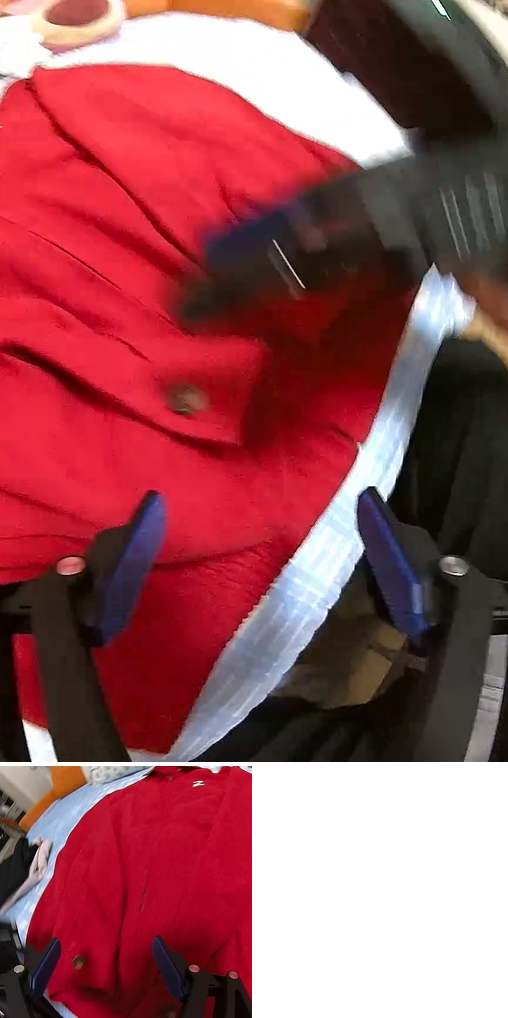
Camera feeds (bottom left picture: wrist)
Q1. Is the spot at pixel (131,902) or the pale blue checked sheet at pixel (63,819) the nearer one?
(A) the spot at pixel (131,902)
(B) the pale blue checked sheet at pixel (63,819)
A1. (A) the spot at pixel (131,902)

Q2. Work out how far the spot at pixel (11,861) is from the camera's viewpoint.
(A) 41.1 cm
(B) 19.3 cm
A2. (A) 41.1 cm

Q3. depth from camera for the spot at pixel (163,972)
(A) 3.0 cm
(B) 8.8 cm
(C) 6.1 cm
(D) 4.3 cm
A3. (B) 8.8 cm

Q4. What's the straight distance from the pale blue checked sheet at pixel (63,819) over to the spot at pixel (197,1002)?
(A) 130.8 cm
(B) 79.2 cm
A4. (B) 79.2 cm

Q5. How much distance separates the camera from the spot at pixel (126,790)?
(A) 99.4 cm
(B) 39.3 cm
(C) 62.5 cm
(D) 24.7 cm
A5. (B) 39.3 cm

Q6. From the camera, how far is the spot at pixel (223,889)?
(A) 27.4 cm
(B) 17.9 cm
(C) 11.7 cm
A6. (C) 11.7 cm

